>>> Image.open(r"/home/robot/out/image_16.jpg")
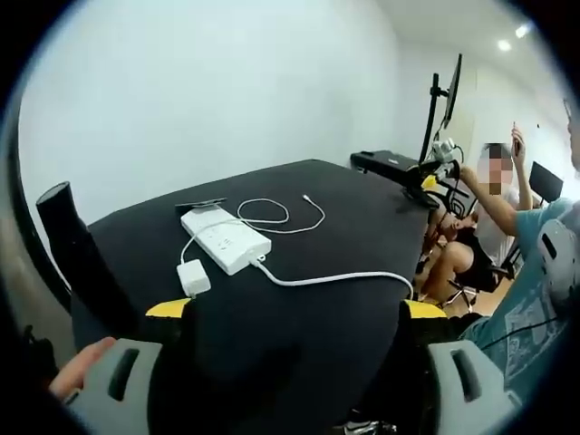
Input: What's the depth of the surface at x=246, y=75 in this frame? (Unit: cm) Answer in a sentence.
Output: The z-distance from the camera to the surface at x=246, y=75 is 54.2 centimeters.
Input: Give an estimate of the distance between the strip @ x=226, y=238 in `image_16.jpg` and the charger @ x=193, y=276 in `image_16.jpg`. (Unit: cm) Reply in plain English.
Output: Straight-line distance, the strip @ x=226, y=238 in `image_16.jpg` to the charger @ x=193, y=276 in `image_16.jpg`: 10.0 centimeters.
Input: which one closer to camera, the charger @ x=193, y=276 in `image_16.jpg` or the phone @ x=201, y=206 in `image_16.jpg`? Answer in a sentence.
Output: Of the charger @ x=193, y=276 in `image_16.jpg` and the phone @ x=201, y=206 in `image_16.jpg`, the lower depth value goes to the charger.
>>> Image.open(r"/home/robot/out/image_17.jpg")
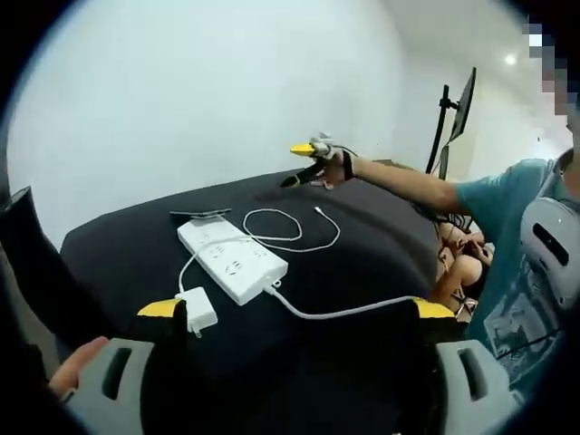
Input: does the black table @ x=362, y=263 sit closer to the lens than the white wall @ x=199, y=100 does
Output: Yes
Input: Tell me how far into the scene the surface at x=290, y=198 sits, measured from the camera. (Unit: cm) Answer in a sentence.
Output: The surface at x=290, y=198 lies at roughly 58.7 centimeters from the camera.
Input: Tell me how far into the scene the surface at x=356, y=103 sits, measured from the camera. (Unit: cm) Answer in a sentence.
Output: The surface at x=356, y=103 has a depth from the camera of 103.0 centimeters.
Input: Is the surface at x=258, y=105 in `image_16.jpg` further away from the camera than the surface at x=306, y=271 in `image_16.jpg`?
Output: Yes
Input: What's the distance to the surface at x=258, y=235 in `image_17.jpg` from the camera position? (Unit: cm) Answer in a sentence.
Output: The distance between the lens and the surface at x=258, y=235 in `image_17.jpg` is 39.5 centimeters.
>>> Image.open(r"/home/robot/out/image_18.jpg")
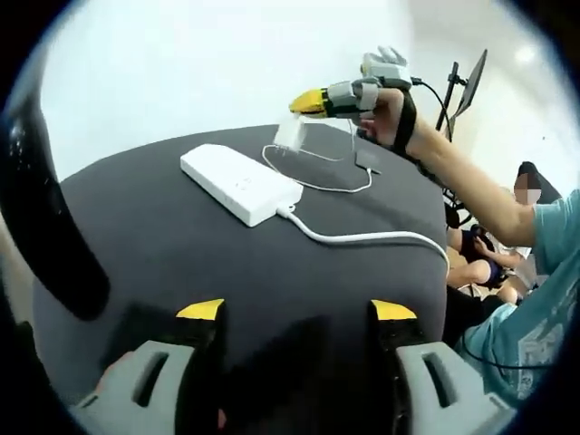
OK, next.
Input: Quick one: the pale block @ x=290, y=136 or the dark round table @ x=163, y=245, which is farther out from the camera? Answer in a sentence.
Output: Of the dark round table @ x=163, y=245 and the pale block @ x=290, y=136, the one with the larger depth is the pale block.
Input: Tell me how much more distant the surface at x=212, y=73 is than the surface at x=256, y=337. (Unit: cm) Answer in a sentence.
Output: The additional distance from the camera to the surface at x=212, y=73, beyond the surface at x=256, y=337, is 26.9 centimeters.
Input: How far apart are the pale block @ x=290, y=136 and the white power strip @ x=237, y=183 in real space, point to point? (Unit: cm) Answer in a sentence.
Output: Going straight from the pale block @ x=290, y=136 to the white power strip @ x=237, y=183 covers 10.1 centimeters.
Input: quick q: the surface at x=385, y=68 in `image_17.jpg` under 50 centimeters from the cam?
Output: No
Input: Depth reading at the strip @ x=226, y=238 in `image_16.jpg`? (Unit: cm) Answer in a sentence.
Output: The strip @ x=226, y=238 in `image_16.jpg` is at a depth of 33.1 centimeters.
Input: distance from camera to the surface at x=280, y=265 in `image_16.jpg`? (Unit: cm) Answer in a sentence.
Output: The z-distance from the camera to the surface at x=280, y=265 in `image_16.jpg` is 33.4 centimeters.
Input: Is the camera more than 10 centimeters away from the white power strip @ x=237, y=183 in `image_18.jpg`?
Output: Yes
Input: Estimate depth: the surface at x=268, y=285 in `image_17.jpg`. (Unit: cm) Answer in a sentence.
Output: The picture puts the surface at x=268, y=285 in `image_17.jpg` at a depth of 26.8 centimeters.
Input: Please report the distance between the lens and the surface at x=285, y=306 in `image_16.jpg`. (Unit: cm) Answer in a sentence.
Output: Looking through the camera, the surface at x=285, y=306 in `image_16.jpg` is about 26.1 centimeters away.
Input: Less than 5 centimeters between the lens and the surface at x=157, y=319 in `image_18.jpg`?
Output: No
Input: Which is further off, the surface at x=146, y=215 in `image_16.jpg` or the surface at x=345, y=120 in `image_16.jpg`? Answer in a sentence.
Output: Comparing the surface at x=146, y=215 in `image_16.jpg` with the surface at x=345, y=120 in `image_16.jpg`, the object at greater depth is the surface at x=345, y=120 in `image_16.jpg`.
